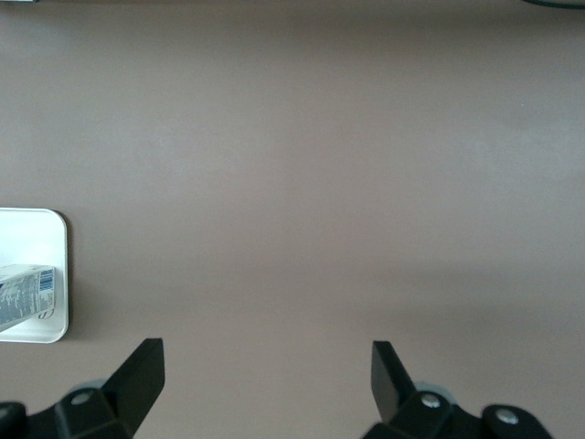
Checking: how far is the point at (194, 420) from my camera right now?
a) 29 centimetres
b) 58 centimetres
b
Please give distance of the milk at (27, 292) from the point at (179, 414).
a) 85 centimetres
b) 30 centimetres
c) 51 centimetres
d) 141 centimetres
b
Tell me if the milk at (27, 292) is nearer to the camera than 100 centimetres.
a) Yes
b) No
a
Could you estimate how far the point at (89, 61) is from the camera?
a) 55 centimetres
b) 138 centimetres
c) 87 centimetres
d) 219 centimetres
a
